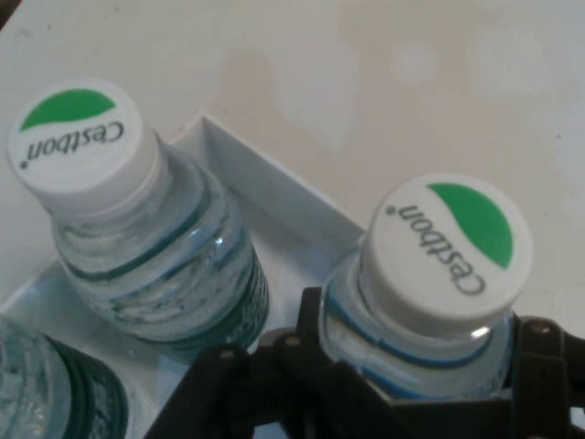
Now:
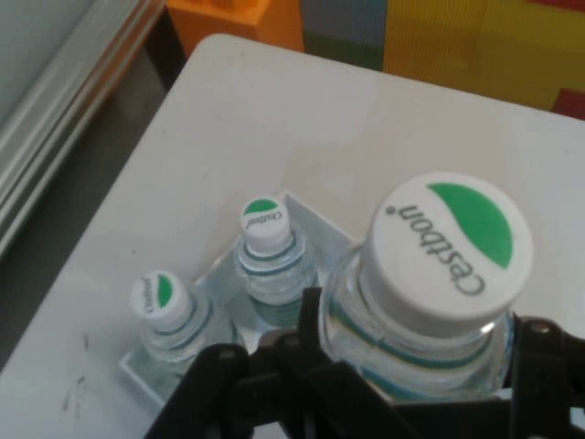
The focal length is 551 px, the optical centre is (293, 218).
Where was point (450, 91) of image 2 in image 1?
out of view
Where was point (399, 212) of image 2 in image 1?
moved
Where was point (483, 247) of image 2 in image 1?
moved
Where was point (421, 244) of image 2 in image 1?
moved
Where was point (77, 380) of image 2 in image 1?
out of view
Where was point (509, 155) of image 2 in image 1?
[572, 67]
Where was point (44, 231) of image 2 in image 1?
out of view
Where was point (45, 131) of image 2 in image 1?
out of view
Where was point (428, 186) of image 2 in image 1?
moved
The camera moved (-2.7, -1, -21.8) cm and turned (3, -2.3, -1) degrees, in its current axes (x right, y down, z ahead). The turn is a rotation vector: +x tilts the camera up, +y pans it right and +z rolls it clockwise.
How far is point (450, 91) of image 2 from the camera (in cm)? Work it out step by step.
Match in image 1: out of view, so can't triangulate
Depth by eye ≈ 62.3 cm
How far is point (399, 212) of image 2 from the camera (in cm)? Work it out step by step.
Match in image 1: it moved, so can't triangulate
Depth by eye ≈ 12.2 cm
